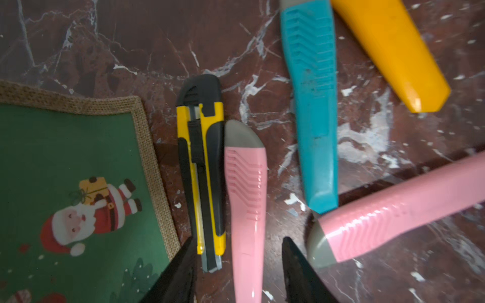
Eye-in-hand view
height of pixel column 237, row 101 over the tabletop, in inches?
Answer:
0.0
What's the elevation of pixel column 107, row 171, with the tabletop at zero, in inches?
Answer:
1.1
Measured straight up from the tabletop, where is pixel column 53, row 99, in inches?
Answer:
2.0
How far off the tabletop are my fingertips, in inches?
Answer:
2.2
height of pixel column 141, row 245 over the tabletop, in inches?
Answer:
0.8
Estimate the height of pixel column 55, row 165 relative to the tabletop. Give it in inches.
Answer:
2.3
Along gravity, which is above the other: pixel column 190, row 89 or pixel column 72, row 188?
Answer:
pixel column 72, row 188
